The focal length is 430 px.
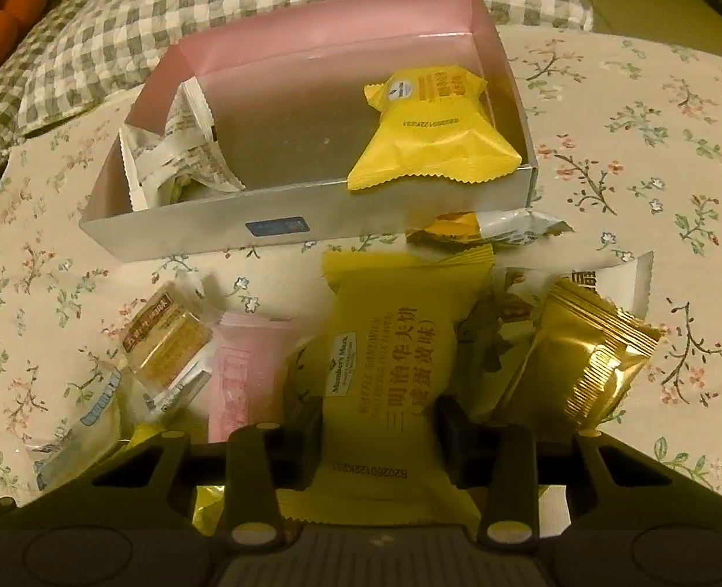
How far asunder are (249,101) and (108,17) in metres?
0.222

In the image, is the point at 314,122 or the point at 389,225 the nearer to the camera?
the point at 389,225

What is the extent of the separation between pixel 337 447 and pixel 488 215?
0.131 m

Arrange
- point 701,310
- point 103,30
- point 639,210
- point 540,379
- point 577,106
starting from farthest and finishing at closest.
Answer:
point 103,30 > point 577,106 > point 639,210 > point 701,310 > point 540,379

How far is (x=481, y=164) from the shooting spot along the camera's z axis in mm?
170

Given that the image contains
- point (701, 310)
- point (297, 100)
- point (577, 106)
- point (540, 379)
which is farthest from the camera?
point (297, 100)

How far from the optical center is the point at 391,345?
132 mm

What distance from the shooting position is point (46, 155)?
33.7cm

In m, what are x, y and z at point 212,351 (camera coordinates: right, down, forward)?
(-0.071, 0.027, 0.196)

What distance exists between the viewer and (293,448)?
0.095 metres

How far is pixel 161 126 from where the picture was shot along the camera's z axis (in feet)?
0.951

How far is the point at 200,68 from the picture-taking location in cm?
32.7

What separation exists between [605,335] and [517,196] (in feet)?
0.292

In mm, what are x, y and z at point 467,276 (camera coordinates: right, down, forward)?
(41, -7, 165)

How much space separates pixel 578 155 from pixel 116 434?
0.968 feet

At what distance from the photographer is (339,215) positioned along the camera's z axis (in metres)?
0.207

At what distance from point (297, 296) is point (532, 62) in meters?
0.240

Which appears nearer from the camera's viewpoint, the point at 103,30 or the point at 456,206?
the point at 456,206

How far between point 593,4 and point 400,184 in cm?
115.7

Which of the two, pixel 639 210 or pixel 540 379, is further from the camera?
pixel 639 210

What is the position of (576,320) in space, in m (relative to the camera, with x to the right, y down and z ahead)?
(0.068, 0.008, 0.125)

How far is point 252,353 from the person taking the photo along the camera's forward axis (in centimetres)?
16.6

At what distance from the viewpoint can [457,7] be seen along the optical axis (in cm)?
27.2
